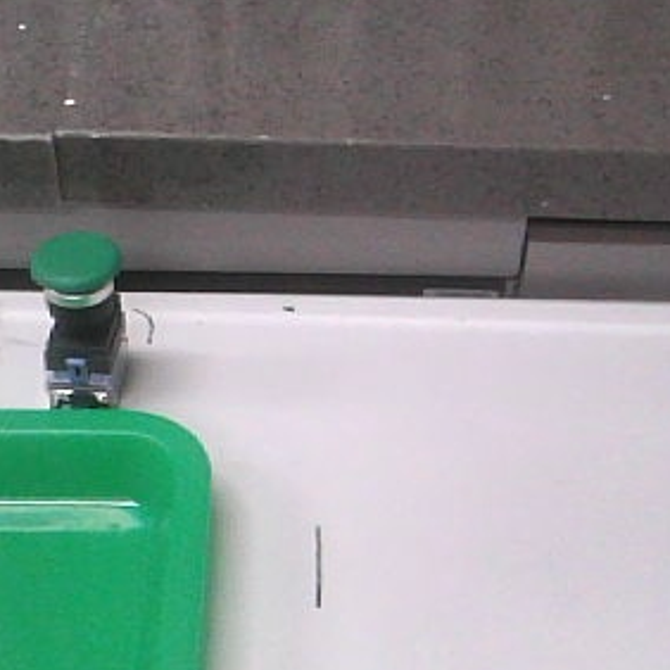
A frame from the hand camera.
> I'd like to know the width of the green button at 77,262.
The green button at 77,262 measures 3.6 cm across.
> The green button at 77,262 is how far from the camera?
Relative to the camera, the green button at 77,262 sits at a depth of 48.5 cm.
